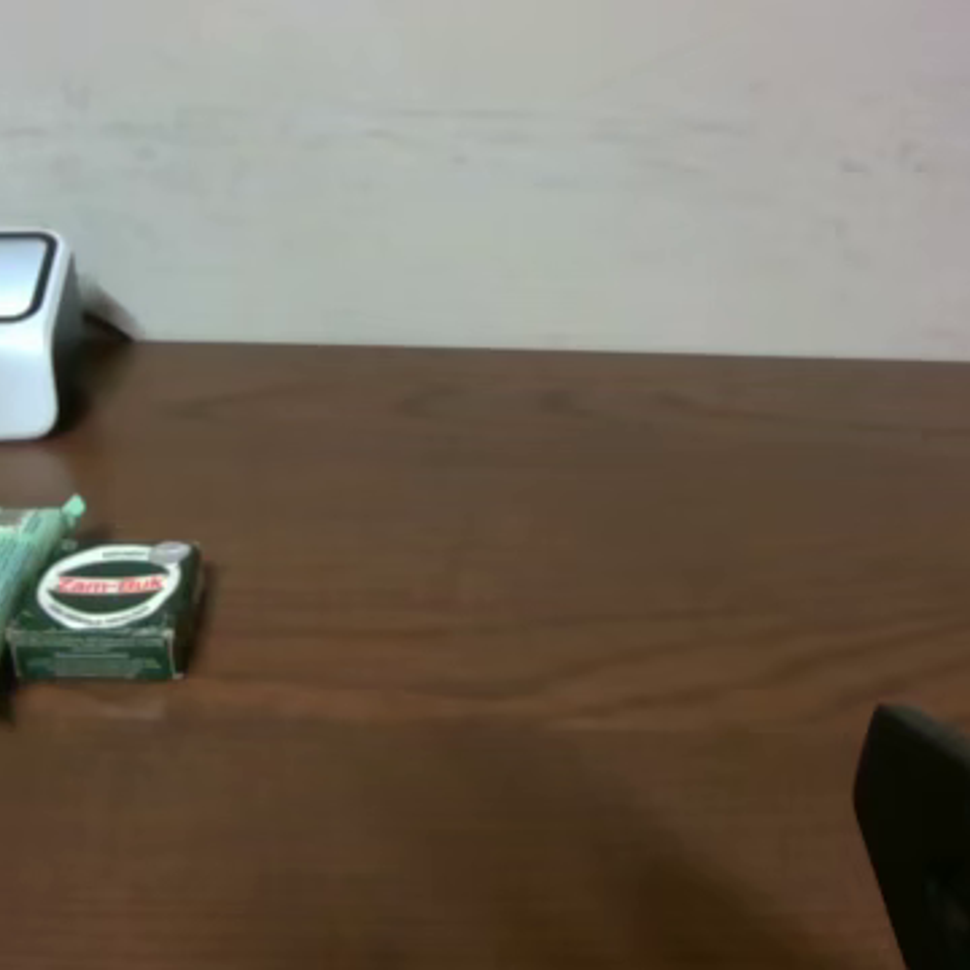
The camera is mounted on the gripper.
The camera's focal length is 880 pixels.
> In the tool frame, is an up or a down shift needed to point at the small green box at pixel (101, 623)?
down
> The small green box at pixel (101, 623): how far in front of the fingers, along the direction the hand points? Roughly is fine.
approx. 20 cm
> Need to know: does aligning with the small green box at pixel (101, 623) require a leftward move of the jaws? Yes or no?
yes
